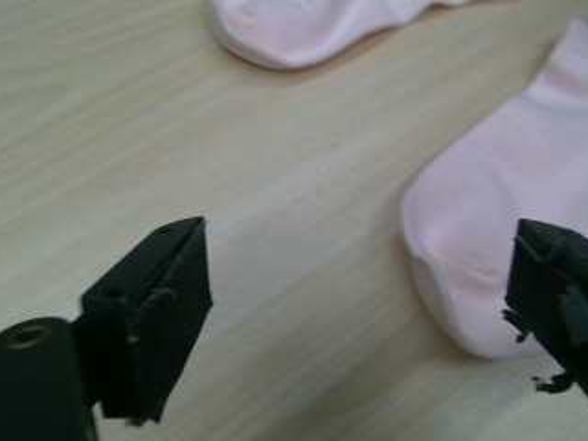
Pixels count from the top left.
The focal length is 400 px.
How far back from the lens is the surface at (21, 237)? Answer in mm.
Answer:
The depth of the surface at (21, 237) is 153 mm.
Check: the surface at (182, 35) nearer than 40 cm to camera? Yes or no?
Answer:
Yes
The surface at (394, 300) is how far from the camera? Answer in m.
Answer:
Seen from the camera, the surface at (394, 300) lies at a depth of 0.137 m.
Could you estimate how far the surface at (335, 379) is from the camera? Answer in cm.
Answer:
In this image, the depth of the surface at (335, 379) is roughly 12.7 cm.
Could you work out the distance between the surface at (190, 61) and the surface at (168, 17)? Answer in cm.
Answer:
Taking depth into account, the surface at (190, 61) and the surface at (168, 17) are 3.3 cm apart.
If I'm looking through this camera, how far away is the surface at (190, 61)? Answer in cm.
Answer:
The distance from the camera to the surface at (190, 61) is 18.9 cm.
